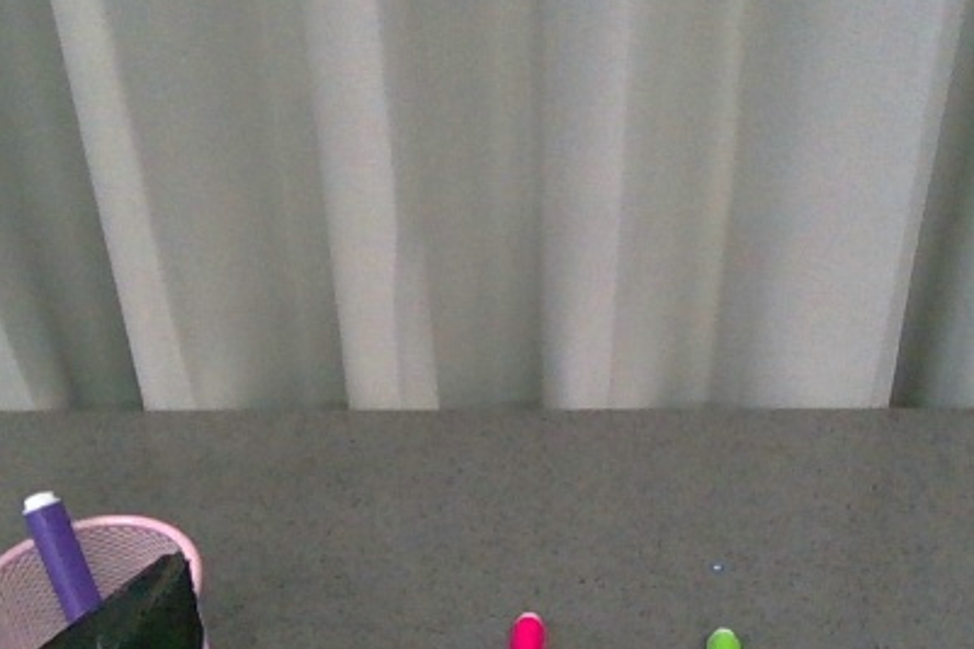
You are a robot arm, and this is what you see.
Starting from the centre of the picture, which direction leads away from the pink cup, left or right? right
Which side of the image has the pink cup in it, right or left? left
